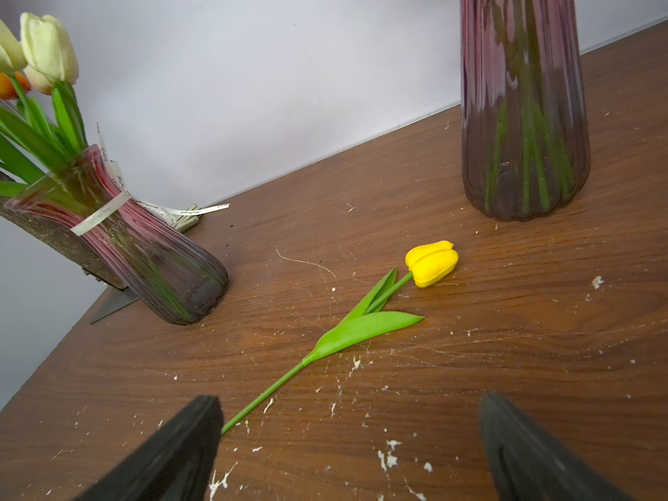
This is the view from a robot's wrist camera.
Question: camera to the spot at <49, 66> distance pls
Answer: Looks like 0.261 m.

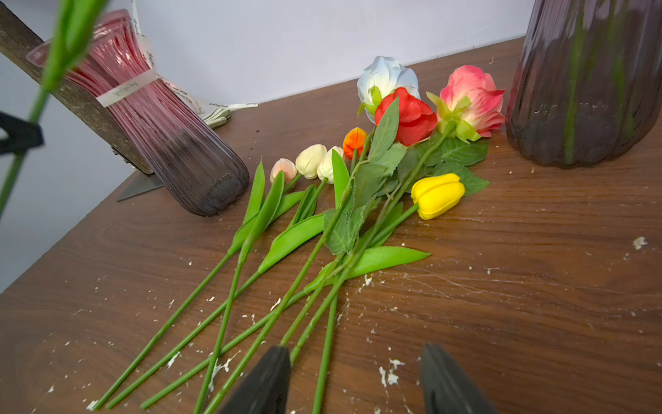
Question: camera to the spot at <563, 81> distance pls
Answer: Looks like 0.181 m.

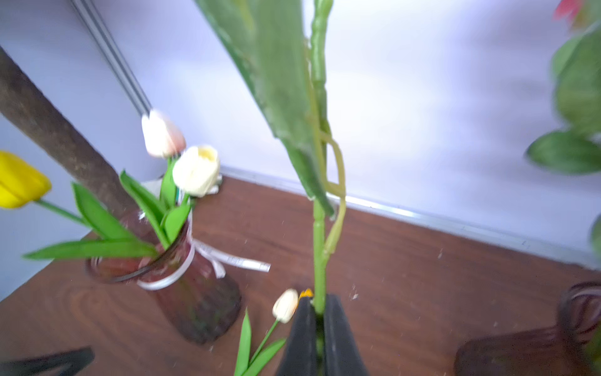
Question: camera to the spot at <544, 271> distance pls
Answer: Looks like 0.420 m.

